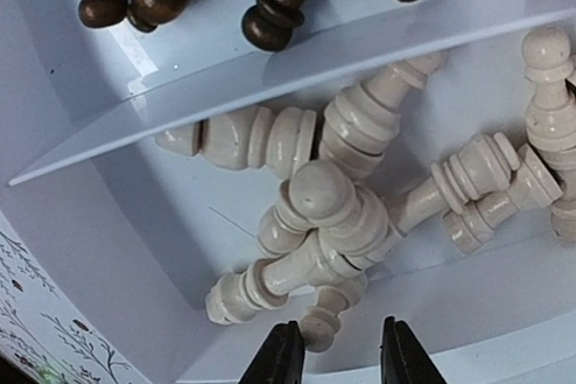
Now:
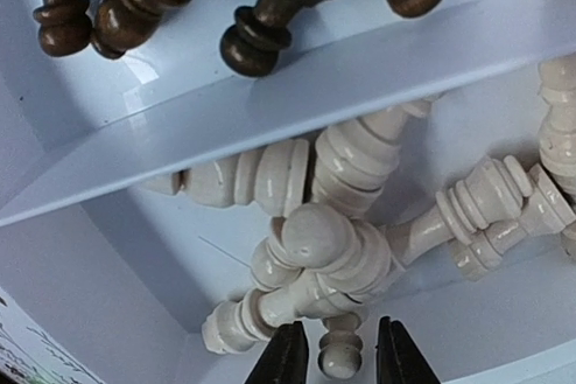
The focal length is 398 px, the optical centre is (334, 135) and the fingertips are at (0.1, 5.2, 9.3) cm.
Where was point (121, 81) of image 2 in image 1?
[149, 57]
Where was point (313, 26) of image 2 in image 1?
[323, 9]
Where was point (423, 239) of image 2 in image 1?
[419, 208]
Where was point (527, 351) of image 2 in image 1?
[517, 325]
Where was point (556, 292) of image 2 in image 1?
[546, 271]
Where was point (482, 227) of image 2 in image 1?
[473, 197]
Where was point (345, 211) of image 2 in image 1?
[348, 173]
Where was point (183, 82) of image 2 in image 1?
[206, 58]
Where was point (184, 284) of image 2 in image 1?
[193, 256]
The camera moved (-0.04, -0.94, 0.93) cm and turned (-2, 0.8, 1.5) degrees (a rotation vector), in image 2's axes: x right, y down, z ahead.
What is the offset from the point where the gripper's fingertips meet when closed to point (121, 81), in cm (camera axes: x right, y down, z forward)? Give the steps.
Match in image 1: (149, 57)
Lens distortion: large, but it has little effect on this depth
Without the rotation = (149, 57) rotated by (2, -0.8, -1.5) degrees = (139, 47)
Parallax in y = 47 - 81 = -34 px
Pixels from centre = 47 - 135 = -88 px
Depth = (focal length * move down - pixels from centre * move ahead) / parallax = (398 * (-0.94) - (-88) * 0.93) / (-34) = (-374.12 - (-81.84)) / (-34) = -292.28 / (-34) = 8.6 cm
Right of the camera ≈ -5.1 cm
Down from the camera ≈ -1.3 cm
From the fingertips = (right, down, depth) - fingertips = (-5.1, -1.3, 8.6) - (0.1, 5.2, 9.3) = (-5.2, -6.5, -0.7) cm
Would the fingertips close on that exact spot? no
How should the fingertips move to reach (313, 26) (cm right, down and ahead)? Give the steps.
Match in image 1: (323, 9)
Lens distortion: small
Without the rotation = (323, 9) rotated by (2, -0.8, -1.5) degrees = (314, -6)
Parallax in y = -6 - 26 = -32 px
Pixels from centre = -6 - 135 = -141 px
Depth = (focal length * move down - pixels from centre * move ahead) / parallax = (398 * (-0.94) - (-141) * 0.93) / (-32) = (-374.12 - (-131.13)) / (-32) = -242.99 / (-32) = 7.6 cm
Right of the camera = (x - centre x) * depth / focal length = (313 - 334) * 7.6 / 398 = -0.4 cm
Down from the camera = (y - centre y) * depth / focal length = (26 - 135) * 7.6 / 398 = -2.1 cm
From the fingertips = (right, down, depth) - fingertips = (-0.4, -2.1, 7.6) - (0.1, 5.2, 9.3) = (-0.5, -7.3, -1.7) cm
Would the fingertips close on that exact spot? no
